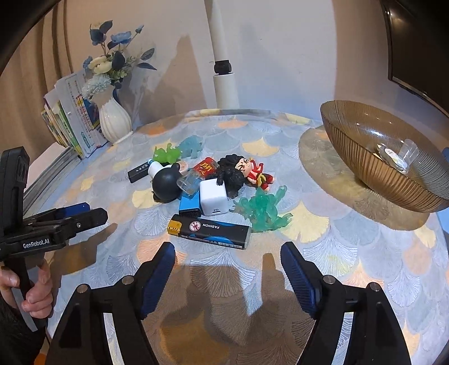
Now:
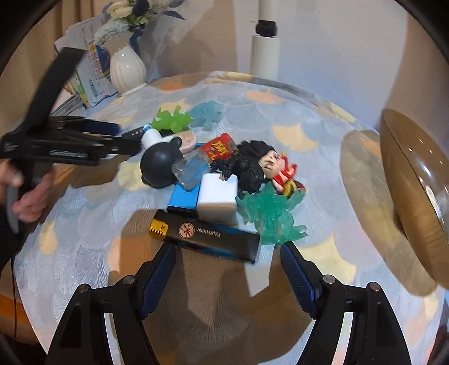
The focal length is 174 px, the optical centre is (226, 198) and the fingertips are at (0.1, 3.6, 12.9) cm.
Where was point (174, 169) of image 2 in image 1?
[178, 183]
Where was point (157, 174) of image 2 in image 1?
[166, 191]
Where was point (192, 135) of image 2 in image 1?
[185, 163]
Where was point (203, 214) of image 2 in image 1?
[206, 208]
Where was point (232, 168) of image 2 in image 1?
[222, 177]
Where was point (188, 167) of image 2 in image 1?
[188, 180]
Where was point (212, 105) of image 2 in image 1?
[194, 138]
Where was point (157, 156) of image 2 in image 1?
[164, 178]
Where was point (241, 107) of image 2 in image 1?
[215, 136]
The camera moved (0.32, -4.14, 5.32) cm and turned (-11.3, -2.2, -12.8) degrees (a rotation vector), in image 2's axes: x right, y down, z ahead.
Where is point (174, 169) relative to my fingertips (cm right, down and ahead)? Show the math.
In image 1: (178, 183)
Lens distortion: small
Without the rotation = (178, 183) rotated by (11.3, 2.2, 12.8) degrees = (192, 138)
Disparity in y = 138 − 169 = -31 px
Pixels from centre = 138 − 198 = -60 px
Depth = (focal length × move down − pixels from centre × move ahead) ÷ disparity = (174 × (-4.14) − (-60) × 5.32) ÷ (-31) = (-720.36 − (-319.2)) ÷ (-31) = -401.16 ÷ (-31) = 12.9 cm
Right of the camera ≈ -4.0 cm
Down from the camera ≈ -2.3 cm
From the fingertips = (right, down, depth) − fingertips = (-4.0, -2.3, 12.9) − (0.1, 3.6, 12.9) = (-4.1, -5.9, 0.0) cm
Between the fingers? no
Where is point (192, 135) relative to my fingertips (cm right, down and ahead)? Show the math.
In image 1: (185, 163)
Lens distortion: small
Without the rotation = (185, 163) rotated by (11.3, 2.2, 12.8) degrees = (203, 118)
Disparity in y = 118 − 135 = -17 px
Pixels from centre = 118 − 198 = -80 px
Depth = (focal length × move down − pixels from centre × move ahead) ÷ disparity = (174 × (-4.14) − (-80) × 5.32) ÷ (-17) = (-720.36 − (-425.6)) ÷ (-17) = -294.76 ÷ (-17) = 17.3 cm
Right of the camera ≈ -3.6 cm
Down from the camera ≈ -6.7 cm
From the fingertips = (right, down, depth) − fingertips = (-3.6, -6.7, 17.3) − (0.1, 3.6, 12.9) = (-3.7, -10.3, 4.4) cm
Between the fingers? no
